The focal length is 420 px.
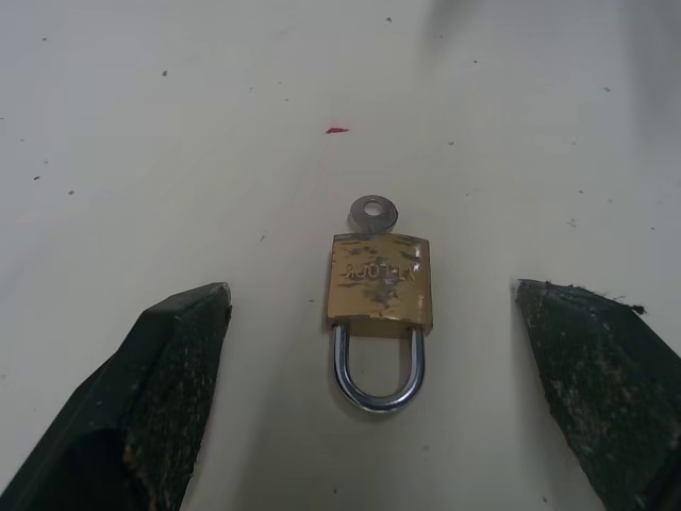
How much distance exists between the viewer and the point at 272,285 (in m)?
0.110

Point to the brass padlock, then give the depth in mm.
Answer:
[377, 281], 95 mm

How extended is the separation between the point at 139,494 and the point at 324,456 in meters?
0.038

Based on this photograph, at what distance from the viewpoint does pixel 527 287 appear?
0.325ft

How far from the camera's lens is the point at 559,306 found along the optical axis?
8.3 cm

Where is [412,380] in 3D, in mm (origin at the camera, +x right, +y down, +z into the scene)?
(15, 27, 91)

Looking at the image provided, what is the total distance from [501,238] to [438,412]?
5.1 centimetres

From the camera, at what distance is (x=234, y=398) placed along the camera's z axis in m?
0.094

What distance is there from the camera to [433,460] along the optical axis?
87 millimetres

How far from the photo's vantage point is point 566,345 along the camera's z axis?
0.080 meters

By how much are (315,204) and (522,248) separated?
0.059m

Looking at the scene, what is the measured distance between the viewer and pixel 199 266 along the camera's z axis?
11.3 centimetres

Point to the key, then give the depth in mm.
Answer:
[372, 212], 117 mm

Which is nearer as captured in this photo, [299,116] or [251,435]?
[251,435]

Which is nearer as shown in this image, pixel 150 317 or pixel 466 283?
pixel 150 317

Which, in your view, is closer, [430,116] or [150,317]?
[150,317]

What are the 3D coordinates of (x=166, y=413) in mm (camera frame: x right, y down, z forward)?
(-28, 26, 67)

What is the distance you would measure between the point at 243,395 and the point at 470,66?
0.447ft

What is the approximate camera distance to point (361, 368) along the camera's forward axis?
0.097 m
